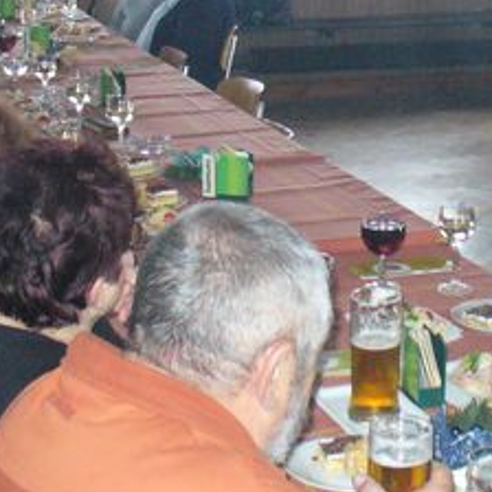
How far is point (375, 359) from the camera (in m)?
2.181
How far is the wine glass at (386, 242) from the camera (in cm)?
274.9
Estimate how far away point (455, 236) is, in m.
2.897
